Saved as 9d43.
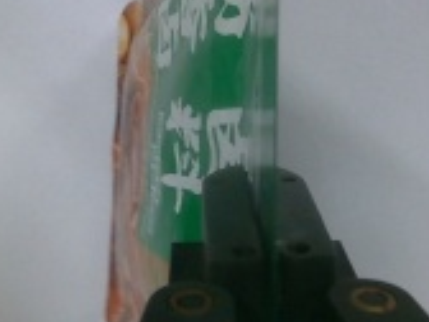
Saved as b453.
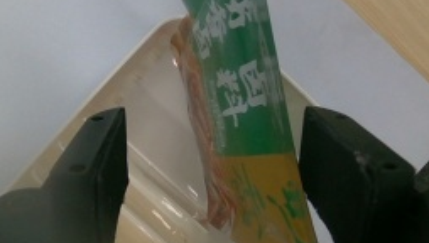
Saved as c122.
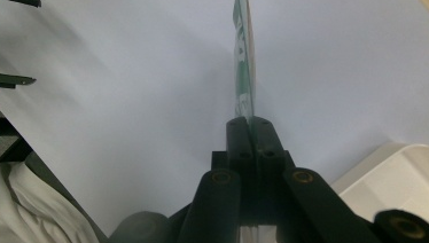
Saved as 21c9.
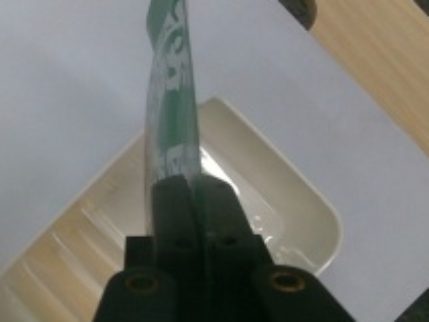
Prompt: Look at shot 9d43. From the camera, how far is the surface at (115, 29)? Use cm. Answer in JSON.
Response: {"estimate_cm": 28.0}

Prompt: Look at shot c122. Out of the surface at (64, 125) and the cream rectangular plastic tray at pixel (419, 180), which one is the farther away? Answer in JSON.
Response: {"estimate": "surface at (64, 125)"}

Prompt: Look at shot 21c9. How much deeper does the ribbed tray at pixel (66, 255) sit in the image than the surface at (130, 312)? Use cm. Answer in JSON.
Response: {"estimate_cm": 27.2}

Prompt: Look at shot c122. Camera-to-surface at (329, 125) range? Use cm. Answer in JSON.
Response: {"estimate_cm": 30.3}

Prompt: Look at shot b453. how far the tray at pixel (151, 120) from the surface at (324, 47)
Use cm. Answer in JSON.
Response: {"estimate_cm": 16.8}

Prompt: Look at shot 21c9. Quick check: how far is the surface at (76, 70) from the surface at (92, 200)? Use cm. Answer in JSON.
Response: {"estimate_cm": 10.7}

